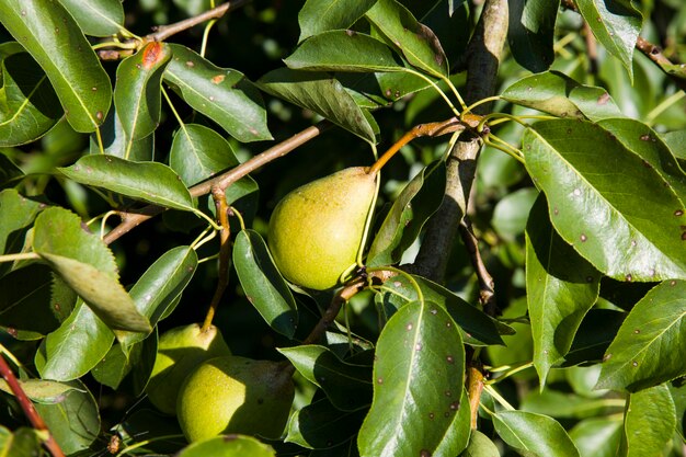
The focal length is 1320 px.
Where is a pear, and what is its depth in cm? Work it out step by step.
Position in the image: (321, 227)
Endpoints: (287, 278), (362, 167)
Size in the image = √((362 - 287)² + (278 - 167)²) = 134 px
Physical size ≈ 6.1 cm
Depth = focal length × physical size / size in the image = 1320 × 6.1 / 134 = 60.1 cm
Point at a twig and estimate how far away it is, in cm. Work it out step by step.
Position in the image: (219, 180)
Endpoints: (103, 237), (329, 125)
Size in the image = √((329 - 103)² + (237 - 125)²) = 252 px
Physical size ≈ 12.3 cm
Depth = focal length × physical size / size in the image = 1320 × 12.3 / 252 = 64.4 cm
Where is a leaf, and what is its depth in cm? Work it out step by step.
Position in the image: (555, 289)
Endpoints: (541, 195), (541, 388)
Size in the image = 388 - 195 = 193 px
Physical size ≈ 8.6 cm
Depth = focal length × physical size / size in the image = 1320 × 8.6 / 193 = 58.8 cm
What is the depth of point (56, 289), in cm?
62.2
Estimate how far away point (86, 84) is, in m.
0.623
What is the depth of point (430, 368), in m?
0.561
